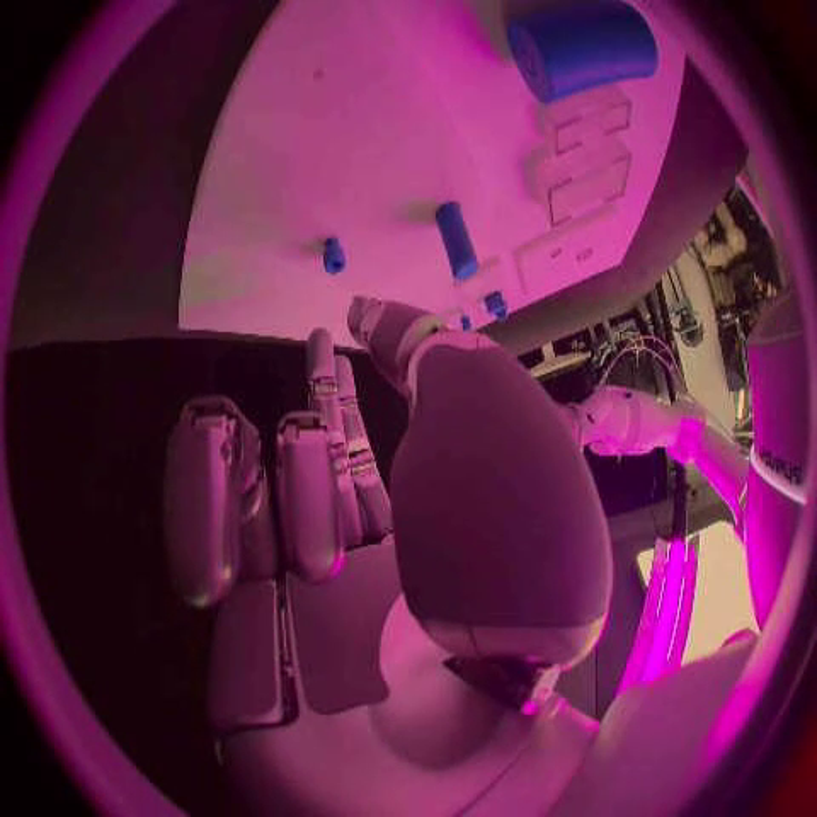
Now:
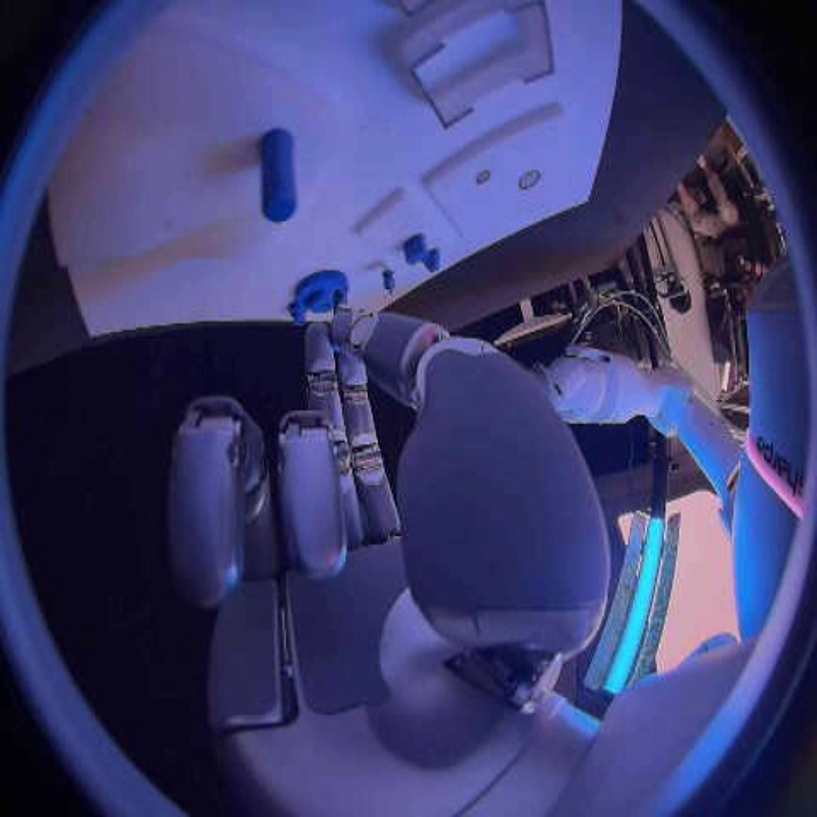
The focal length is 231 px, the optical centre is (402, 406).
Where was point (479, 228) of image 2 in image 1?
[538, 287]
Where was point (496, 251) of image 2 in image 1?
[543, 303]
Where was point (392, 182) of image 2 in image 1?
[495, 252]
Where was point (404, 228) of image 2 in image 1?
[487, 286]
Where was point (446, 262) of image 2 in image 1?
[508, 312]
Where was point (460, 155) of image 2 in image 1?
[544, 238]
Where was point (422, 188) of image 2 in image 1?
[512, 258]
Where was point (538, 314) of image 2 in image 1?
[559, 353]
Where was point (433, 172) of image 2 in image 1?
[521, 248]
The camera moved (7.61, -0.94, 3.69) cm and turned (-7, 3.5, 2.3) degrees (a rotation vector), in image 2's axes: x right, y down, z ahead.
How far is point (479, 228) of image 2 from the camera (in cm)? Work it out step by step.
Same point in image 1: (538, 287)
Lens distortion: too large to triangulate
Depth ≈ 21.8 cm
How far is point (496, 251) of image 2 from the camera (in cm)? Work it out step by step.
Same point in image 1: (543, 303)
Lens distortion: too large to triangulate
Depth ≈ 28.6 cm
